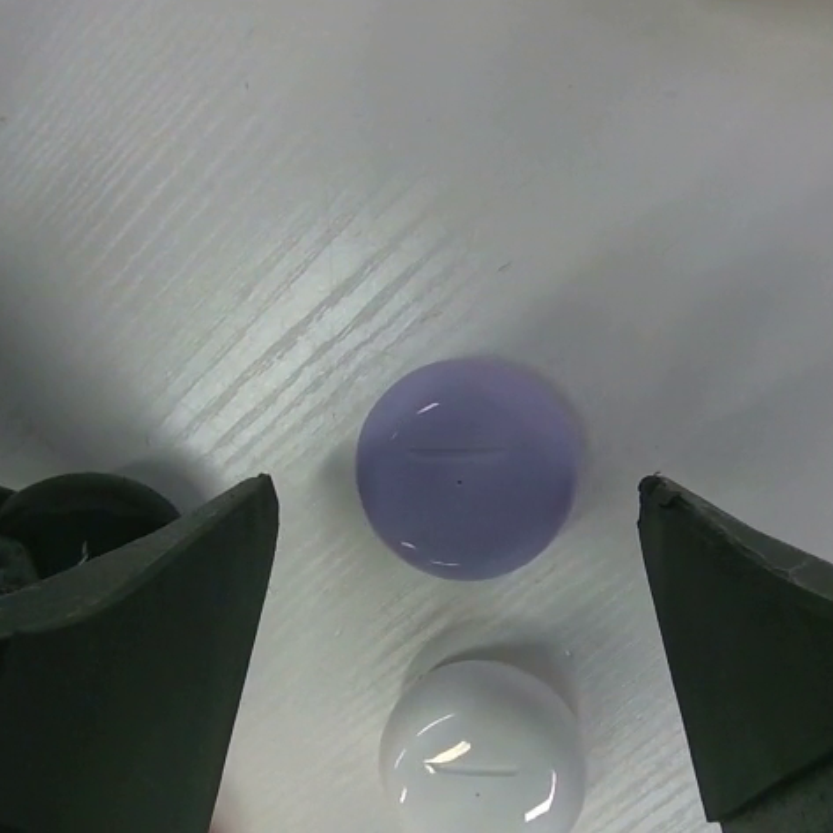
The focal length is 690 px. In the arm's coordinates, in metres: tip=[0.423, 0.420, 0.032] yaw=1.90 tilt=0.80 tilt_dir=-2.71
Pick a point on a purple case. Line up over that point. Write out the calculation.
Purple case: pixel (469, 464)
Spot straight below the gripper: (456, 490)
Gap right in the picture ~ 0.003 m
Gap up in the picture ~ 0.006 m
Picture right, in the arm's axes = (cos(yaw), sin(yaw)) = (cos(1.90), sin(1.90)) = (-0.323, 0.946)
Picture up, in the arm's axes = (-sin(yaw), cos(yaw)) = (-0.946, -0.323)
Move = gap right * picture right + gap up * picture up = 0.003 * (-0.323, 0.946) + 0.006 * (-0.946, -0.323) = (-0.007, 0.001) m
Goal = tip + move = (0.423, 0.420) + (-0.007, 0.001) = (0.416, 0.421) m
Length of the move = sqrt((-0.007)**2 + 0.001**2) = 0.007 m
Already lined up (within 0.02 m)? 0.007 < 0.02, so yes
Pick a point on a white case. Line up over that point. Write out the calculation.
White case: pixel (483, 772)
Spot straight below the gripper: (456, 490)
Gap right in the picture ~ 0.006 m
Gap up in the picture ~ -0.066 m
Picture right, in the arm's axes = (cos(yaw), sin(yaw)) = (cos(1.90), sin(1.90)) = (-0.323, 0.946)
Picture up, in the arm's axes = (-sin(yaw), cos(yaw)) = (-0.946, -0.323)
Move = gap right * picture right + gap up * picture up = 0.006 * (-0.323, 0.946) + (-0.066) * (-0.946, -0.323) = (0.060, 0.027) m
Goal = tip + move = (0.423, 0.420) + (0.060, 0.027) = (0.483, 0.447) m
Length of the move = sqrt(0.060**2 + 0.027**2) = 0.066 m
Already lined up (within 0.02 m)? 0.066 >= 0.02, so no
